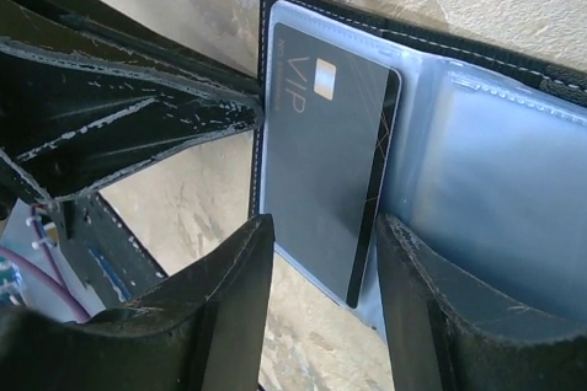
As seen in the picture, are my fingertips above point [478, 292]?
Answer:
Yes.
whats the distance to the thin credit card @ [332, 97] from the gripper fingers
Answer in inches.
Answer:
The gap is 1.5 inches.
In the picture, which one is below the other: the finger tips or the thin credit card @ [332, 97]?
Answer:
In the picture, the finger tips are below the thin credit card @ [332, 97].
